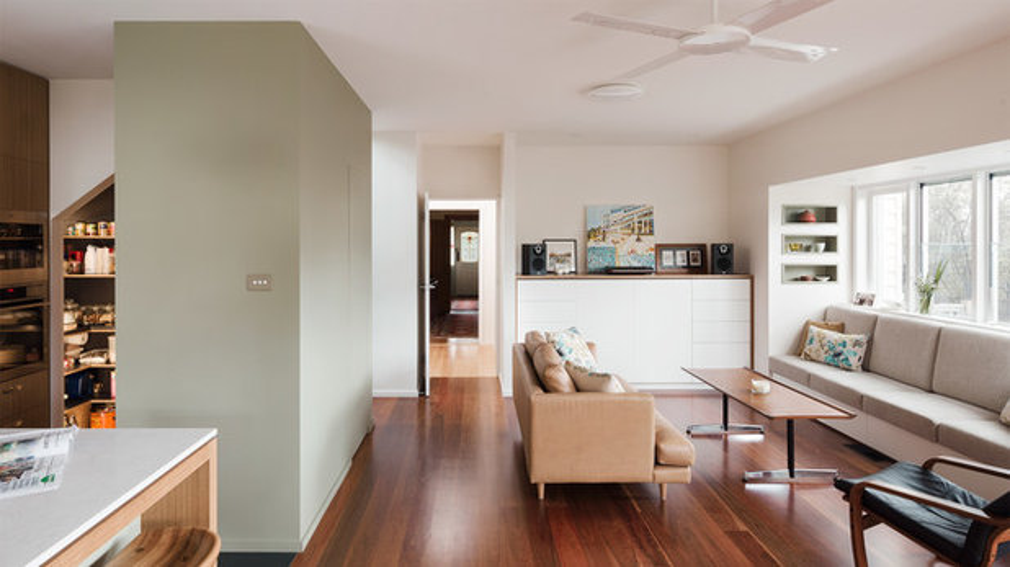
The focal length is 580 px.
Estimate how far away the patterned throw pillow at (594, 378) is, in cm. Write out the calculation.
Endpoints: (567, 373), (626, 390)
Actual span ≈ 34.8 cm
Span in pixels = sqrt((626 - 567)^2 + (390 - 373)^2) = 61 px
Depth = focal length * actual span / span in pixels = 580 * 34.8 / 61 = 330.9 cm
